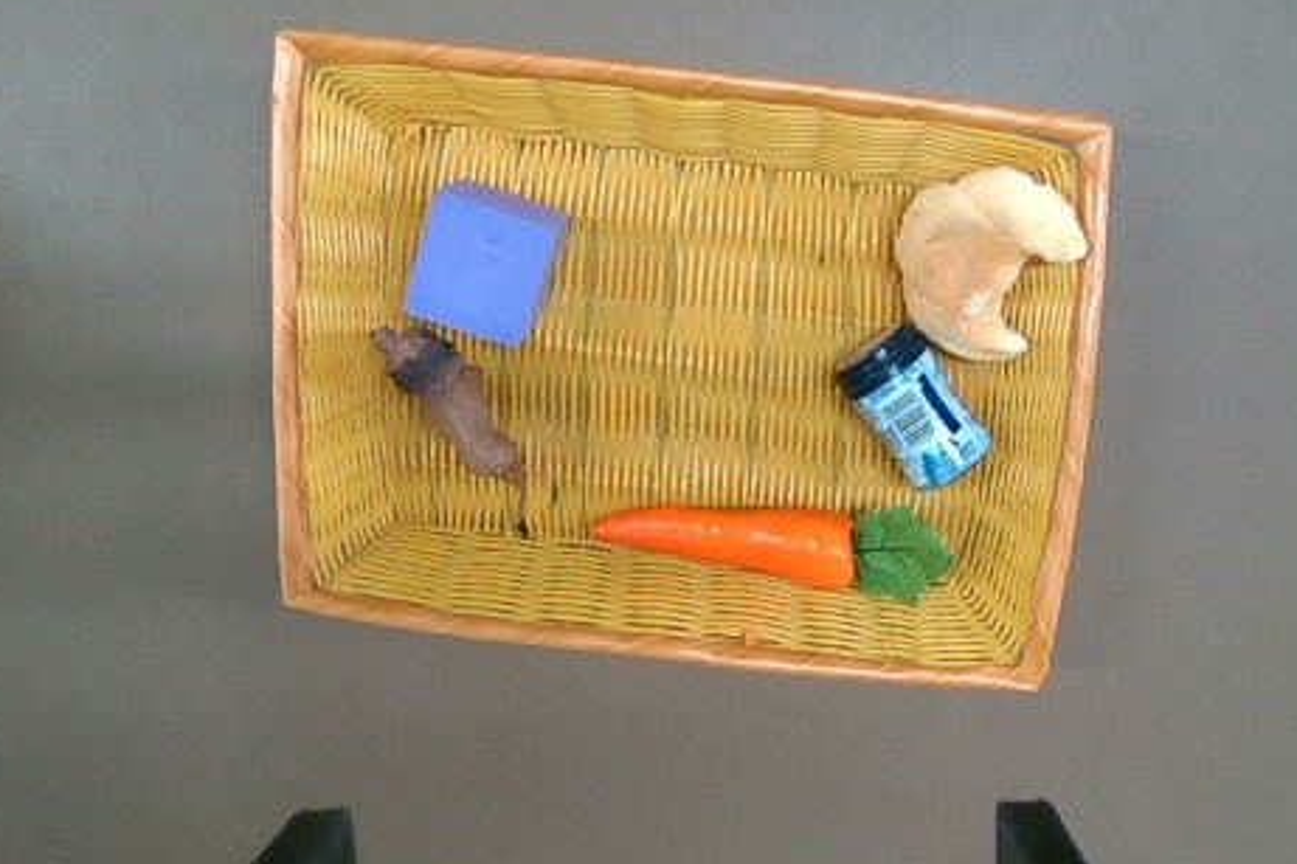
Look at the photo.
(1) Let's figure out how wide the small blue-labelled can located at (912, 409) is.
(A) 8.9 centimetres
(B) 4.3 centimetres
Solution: (B)
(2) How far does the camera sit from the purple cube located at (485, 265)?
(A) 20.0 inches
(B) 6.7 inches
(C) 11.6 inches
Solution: (A)
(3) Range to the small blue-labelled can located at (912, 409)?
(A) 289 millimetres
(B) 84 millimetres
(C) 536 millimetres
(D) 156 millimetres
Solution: (C)
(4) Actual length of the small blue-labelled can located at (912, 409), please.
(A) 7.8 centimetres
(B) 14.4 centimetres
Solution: (A)
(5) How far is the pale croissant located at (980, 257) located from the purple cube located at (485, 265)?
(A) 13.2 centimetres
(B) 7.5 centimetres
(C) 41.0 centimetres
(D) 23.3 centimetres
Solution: (D)
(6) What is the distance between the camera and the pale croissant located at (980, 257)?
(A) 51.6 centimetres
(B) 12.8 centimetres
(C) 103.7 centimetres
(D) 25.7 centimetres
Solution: (A)
